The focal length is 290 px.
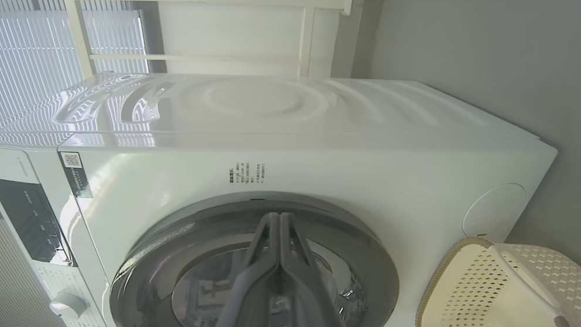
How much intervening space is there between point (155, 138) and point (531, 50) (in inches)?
24.47

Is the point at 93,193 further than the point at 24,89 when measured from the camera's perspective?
No

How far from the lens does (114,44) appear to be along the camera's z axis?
3.878 ft

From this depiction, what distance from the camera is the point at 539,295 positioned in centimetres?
32.8

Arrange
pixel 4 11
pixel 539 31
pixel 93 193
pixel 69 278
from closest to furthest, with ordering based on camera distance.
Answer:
1. pixel 93 193
2. pixel 69 278
3. pixel 539 31
4. pixel 4 11

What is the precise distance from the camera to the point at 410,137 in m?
0.444

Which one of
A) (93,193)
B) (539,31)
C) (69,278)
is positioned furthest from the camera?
(539,31)

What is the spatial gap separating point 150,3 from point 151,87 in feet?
2.454

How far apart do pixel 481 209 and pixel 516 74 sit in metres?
0.264

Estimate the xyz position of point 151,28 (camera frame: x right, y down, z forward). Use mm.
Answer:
(-545, -525, 1143)

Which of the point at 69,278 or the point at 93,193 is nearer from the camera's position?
the point at 93,193

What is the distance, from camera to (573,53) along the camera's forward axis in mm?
451

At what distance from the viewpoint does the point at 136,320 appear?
0.423 metres

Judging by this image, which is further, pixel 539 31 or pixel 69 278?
pixel 539 31

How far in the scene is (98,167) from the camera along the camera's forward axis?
1.101 feet

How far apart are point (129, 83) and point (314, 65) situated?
87.2 centimetres

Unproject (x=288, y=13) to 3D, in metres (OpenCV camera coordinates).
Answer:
(-0.014, -0.580, 1.186)

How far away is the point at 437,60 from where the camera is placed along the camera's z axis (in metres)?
0.765

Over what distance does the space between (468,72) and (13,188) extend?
839 millimetres

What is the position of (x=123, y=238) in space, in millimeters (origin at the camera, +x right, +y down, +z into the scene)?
(-241, 107, 385)

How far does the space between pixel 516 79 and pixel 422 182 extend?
30.6 centimetres

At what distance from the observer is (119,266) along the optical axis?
1.339 ft

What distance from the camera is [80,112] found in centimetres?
41.6
